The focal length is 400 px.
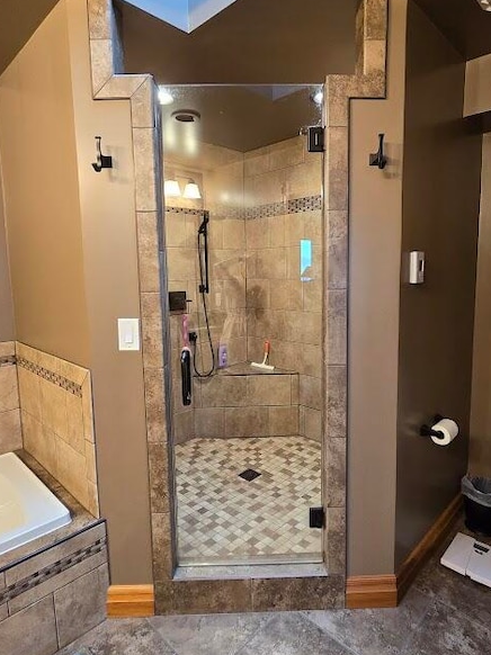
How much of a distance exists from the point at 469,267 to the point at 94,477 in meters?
2.22

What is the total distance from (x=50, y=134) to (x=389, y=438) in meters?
1.98

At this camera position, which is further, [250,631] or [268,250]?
[268,250]

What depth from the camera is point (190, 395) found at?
8.52 ft

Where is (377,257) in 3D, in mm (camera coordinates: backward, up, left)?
(-1616, 292, -543)

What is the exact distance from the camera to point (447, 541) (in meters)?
2.22

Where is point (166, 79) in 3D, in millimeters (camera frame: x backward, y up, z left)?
(-2136, 1357, 429)

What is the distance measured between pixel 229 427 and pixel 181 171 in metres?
1.93

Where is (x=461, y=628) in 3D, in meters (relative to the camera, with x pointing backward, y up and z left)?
(-1.72, -1.26, -0.91)

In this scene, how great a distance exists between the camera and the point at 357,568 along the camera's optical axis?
6.01ft

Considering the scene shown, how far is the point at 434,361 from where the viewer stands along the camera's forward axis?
6.53 ft

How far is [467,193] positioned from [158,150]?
1.66 meters

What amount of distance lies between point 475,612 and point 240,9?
2.72 meters

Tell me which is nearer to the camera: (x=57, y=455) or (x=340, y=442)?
(x=340, y=442)

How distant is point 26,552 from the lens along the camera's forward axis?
158 cm

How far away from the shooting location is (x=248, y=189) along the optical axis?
324 centimetres

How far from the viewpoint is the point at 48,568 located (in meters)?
1.63

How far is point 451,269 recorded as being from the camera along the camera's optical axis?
2061 mm

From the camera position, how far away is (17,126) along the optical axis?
2.00m

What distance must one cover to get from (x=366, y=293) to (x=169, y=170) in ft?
3.96

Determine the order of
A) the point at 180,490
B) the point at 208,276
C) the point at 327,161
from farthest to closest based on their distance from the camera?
the point at 208,276, the point at 180,490, the point at 327,161

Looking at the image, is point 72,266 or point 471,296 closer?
point 72,266

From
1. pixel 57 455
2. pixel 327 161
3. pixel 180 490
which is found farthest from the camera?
pixel 180 490
